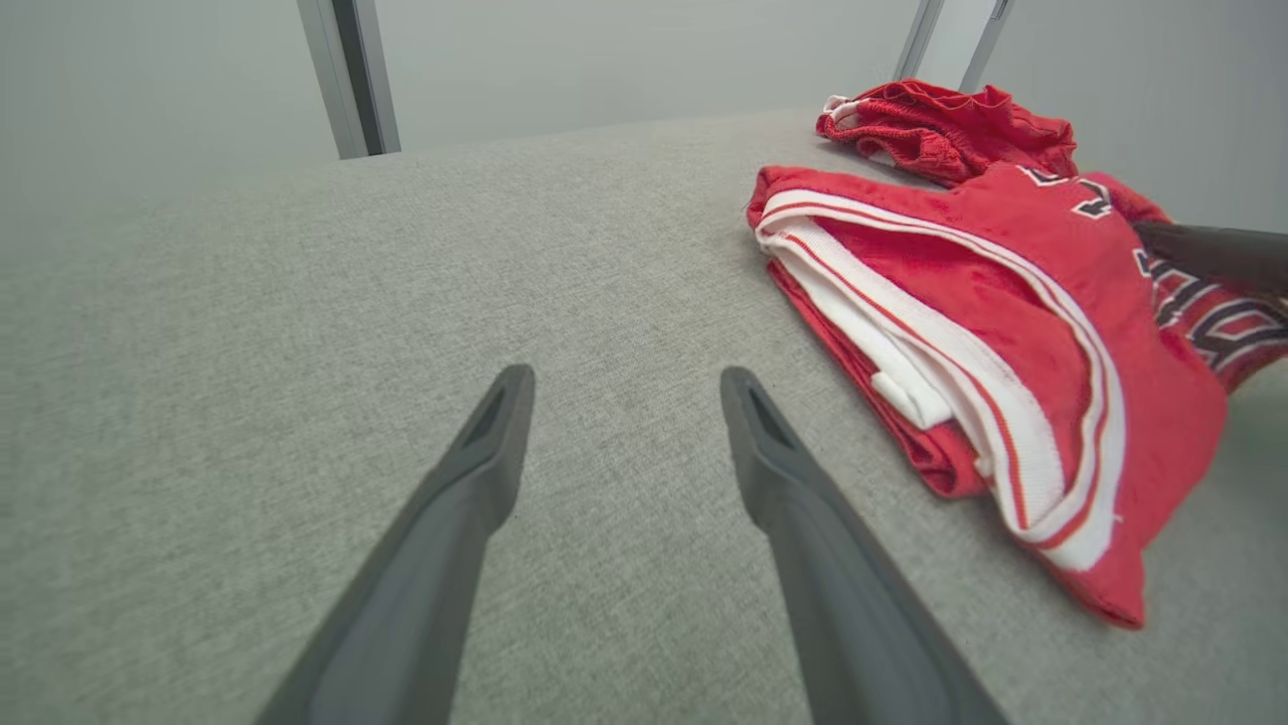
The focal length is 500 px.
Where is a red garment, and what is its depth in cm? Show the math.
Location: (950, 132)
Endpoints: (816, 124), (1076, 144)
Apparent span = √((1076 - 816)² + (144 - 124)²) = 261 px
Physical span ≈ 18.1 cm
Depth = focal length × physical span / apparent span = 500 × 18.1 / 261 = 34.7 cm
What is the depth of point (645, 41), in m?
0.69
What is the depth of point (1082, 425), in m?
0.15
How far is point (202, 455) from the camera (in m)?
0.13
